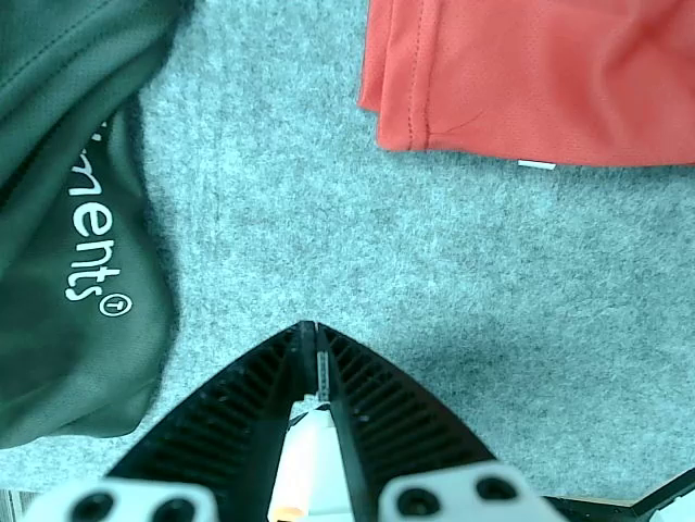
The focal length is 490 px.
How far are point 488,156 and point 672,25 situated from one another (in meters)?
0.075

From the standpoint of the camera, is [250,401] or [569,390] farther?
[569,390]

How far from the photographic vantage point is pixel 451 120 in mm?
180

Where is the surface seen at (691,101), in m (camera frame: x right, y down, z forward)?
(0.130, -0.056, 0.179)

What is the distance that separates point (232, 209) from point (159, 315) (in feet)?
0.188

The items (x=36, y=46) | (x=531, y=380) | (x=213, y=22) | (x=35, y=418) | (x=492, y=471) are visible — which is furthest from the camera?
(x=531, y=380)

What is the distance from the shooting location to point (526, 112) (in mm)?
178

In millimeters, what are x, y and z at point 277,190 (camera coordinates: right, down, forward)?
(-24, -26, 201)

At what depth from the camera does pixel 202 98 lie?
186mm

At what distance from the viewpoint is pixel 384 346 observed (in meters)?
0.233

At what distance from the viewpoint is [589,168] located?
0.200m

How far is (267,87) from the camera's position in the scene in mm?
185

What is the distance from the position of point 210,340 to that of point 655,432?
0.232m

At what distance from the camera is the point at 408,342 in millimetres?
233

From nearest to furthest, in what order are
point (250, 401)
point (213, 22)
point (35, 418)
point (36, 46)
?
1. point (250, 401)
2. point (36, 46)
3. point (213, 22)
4. point (35, 418)

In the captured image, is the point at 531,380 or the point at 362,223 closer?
the point at 362,223

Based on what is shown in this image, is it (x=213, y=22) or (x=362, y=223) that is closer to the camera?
(x=213, y=22)

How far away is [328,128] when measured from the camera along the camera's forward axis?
191 mm

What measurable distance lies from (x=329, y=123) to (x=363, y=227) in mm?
45

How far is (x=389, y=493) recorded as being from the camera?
0.235 feet

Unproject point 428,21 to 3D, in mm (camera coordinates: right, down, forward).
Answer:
(32, -79, 168)

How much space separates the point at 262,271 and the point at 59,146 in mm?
90

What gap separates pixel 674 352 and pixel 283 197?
0.652ft
